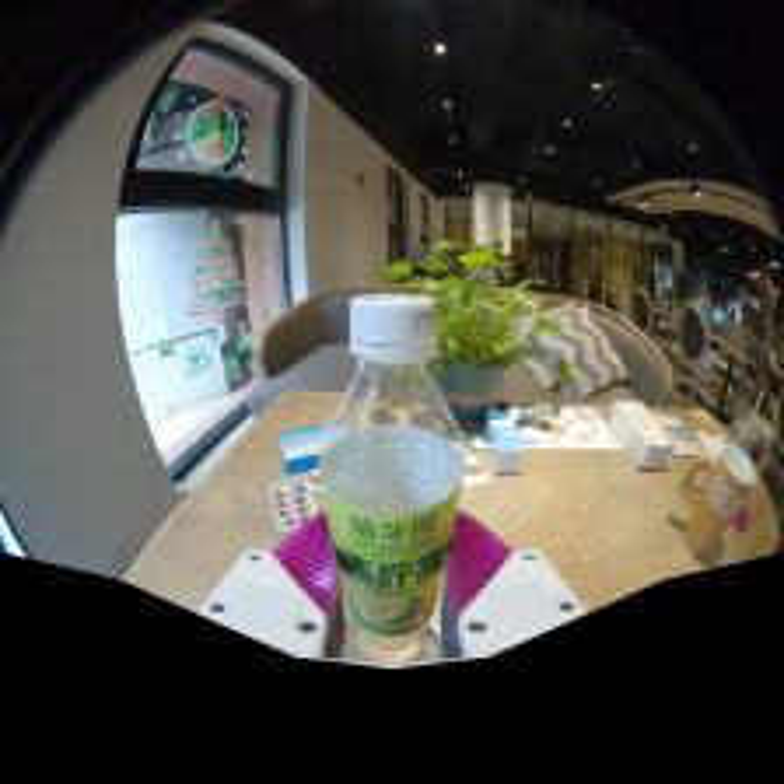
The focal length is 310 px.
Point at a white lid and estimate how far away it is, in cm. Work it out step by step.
Location: (386, 327)
Edges: (393, 295), (393, 362)
Span in pixels = 362 - 295 = 67 px
Real span ≈ 2.0 cm
Depth = focal length * real span / span in pixels = 310 * 2.0 / 67 = 9.3 cm
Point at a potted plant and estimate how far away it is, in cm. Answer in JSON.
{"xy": [477, 320], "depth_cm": 42.7}
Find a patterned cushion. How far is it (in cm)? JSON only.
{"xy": [593, 358], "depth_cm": 109.9}
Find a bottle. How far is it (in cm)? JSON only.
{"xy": [390, 453], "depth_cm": 9.3}
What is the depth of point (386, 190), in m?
3.082
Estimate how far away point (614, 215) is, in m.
4.053
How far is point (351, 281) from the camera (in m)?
2.370
